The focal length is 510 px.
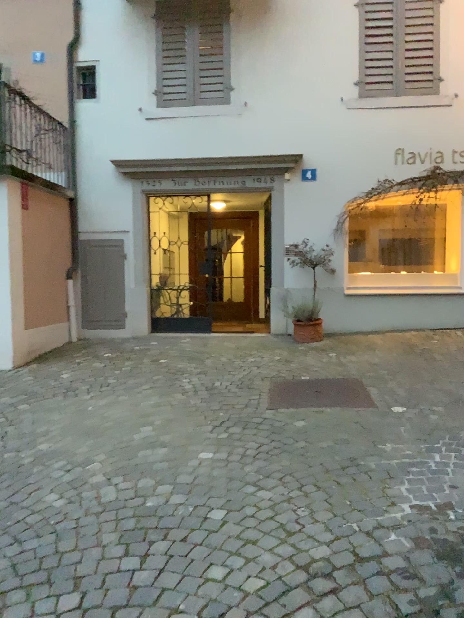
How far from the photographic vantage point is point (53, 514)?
2674mm

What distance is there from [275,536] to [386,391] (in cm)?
220

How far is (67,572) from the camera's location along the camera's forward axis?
7.18 ft

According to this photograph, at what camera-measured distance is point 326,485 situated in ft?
8.86

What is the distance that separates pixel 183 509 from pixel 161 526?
167 millimetres

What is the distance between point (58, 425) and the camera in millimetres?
3904

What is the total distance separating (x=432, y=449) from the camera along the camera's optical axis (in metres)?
3.02

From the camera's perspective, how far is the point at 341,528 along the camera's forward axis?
227 centimetres

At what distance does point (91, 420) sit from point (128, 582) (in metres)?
2.01

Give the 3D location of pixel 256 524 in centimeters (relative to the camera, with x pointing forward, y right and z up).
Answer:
(239, 12, -103)

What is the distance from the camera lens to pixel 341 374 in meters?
4.76

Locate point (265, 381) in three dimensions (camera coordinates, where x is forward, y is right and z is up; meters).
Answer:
(4.72, 0.32, -0.73)

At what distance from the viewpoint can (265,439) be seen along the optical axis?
11.2 feet

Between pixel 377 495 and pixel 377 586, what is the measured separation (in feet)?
2.28

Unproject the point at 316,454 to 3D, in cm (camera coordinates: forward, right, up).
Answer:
(312, 52, -92)

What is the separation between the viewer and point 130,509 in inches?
104
